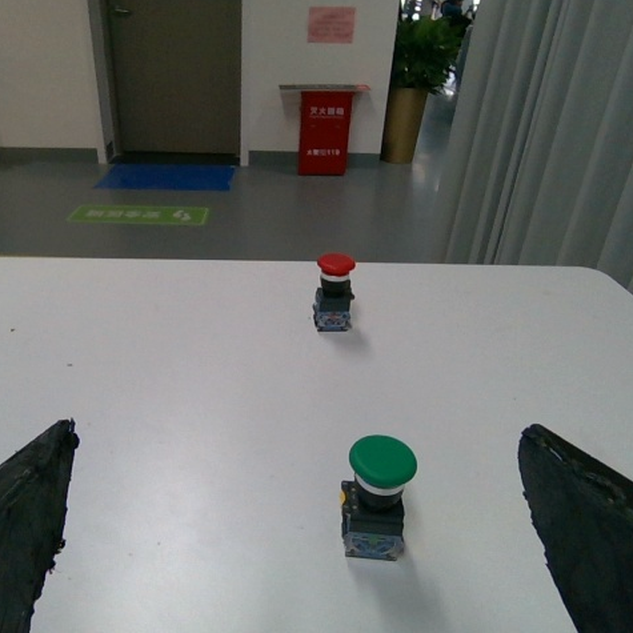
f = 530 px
what's the side-to-side gap from the fingers to the green-capped button seen at (381, 493)
Reply in plain English.

Best guess: 0.068 m right.

Quick sanity check: is the red-capped button seen at (336, 289) closer than 0.7 m to the end effector tips? Reply YES or NO.

YES

Vertically, in the gripper's view, how far is the green-capped button seen at (381, 493) from the jaws' center line? Reply in plain English.

Approximately 0.159 m down.

